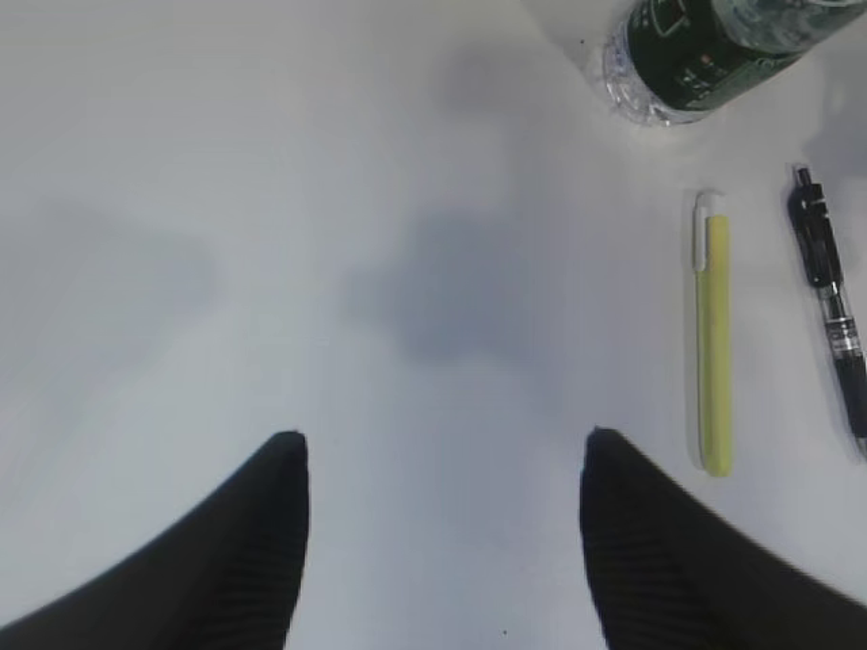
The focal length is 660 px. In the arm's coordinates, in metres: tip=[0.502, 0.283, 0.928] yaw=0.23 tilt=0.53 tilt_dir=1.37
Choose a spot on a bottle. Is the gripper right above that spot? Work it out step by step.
Bottle: pixel (682, 57)
Going straight down, the gripper lands at: (348, 422)
Gap right in the image ~ 0.121 m
Gap up in the image ~ 0.145 m
Image right, in the arm's axes = (cos(yaw), sin(yaw)) = (cos(0.23), sin(0.23)) = (0.974, 0.228)
Image up, in the arm's axes = (-sin(yaw), cos(yaw)) = (-0.228, 0.974)
Move = gap right * image right + gap up * image up = 0.121 * (0.974, 0.228) + 0.145 * (-0.228, 0.974) = (0.085, 0.169) m
Target = tip + move = (0.502, 0.283) + (0.085, 0.169) = (0.587, 0.452) m
Distance to move = sqrt(0.085**2 + 0.169**2) = 0.189 m
Lined up (within 0.02 m)? 0.189 >= 0.02, so no
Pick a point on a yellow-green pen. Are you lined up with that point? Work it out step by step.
Yellow-green pen: pixel (711, 224)
Going straight down, the gripper lands at: (348, 422)
Gap right in the image ~ 0.164 m
Gap up in the image ~ 0.091 m
Image right, in the arm's axes = (cos(yaw), sin(yaw)) = (cos(0.23), sin(0.23)) = (0.974, 0.228)
Image up, in the arm's axes = (-sin(yaw), cos(yaw)) = (-0.228, 0.974)
Move = gap right * image right + gap up * image up = 0.164 * (0.974, 0.228) + 0.091 * (-0.228, 0.974) = (0.139, 0.126) m
Target = tip + move = (0.502, 0.283) + (0.139, 0.126) = (0.641, 0.409) m
Distance to move = sqrt(0.139**2 + 0.126**2) = 0.188 m
Lined up (within 0.02 m)? 0.188 >= 0.02, so no
